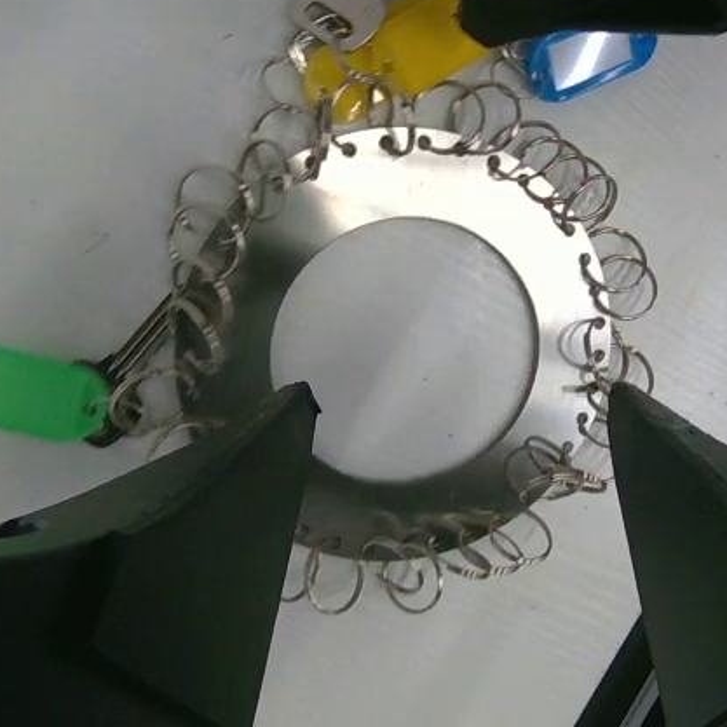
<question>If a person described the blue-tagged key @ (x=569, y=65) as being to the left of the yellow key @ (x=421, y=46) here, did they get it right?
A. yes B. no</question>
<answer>B. no</answer>
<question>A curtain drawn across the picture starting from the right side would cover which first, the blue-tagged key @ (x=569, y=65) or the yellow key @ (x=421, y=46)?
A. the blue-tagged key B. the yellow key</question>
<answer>A. the blue-tagged key</answer>
